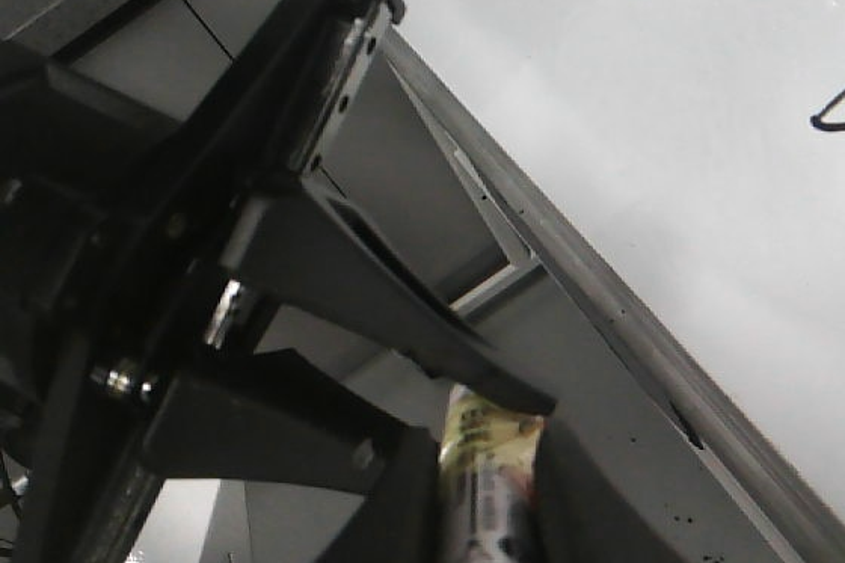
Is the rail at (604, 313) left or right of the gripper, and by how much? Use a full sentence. The left/right gap between the gripper fingers and the rail at (604, 313) measures 5 centimeters to the right.
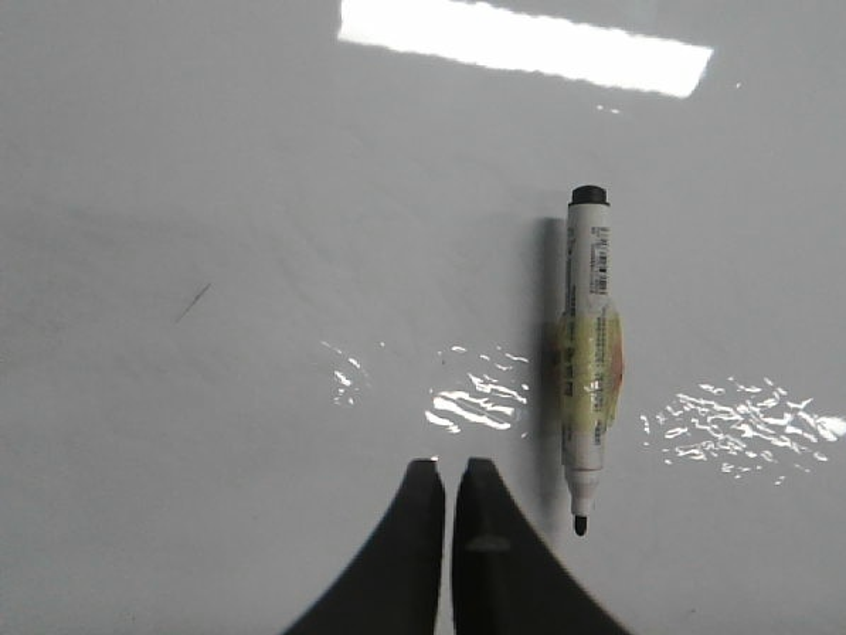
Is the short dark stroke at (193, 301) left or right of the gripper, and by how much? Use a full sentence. The left/right gap between the gripper fingers and the short dark stroke at (193, 301) measures 9 centimeters to the left.
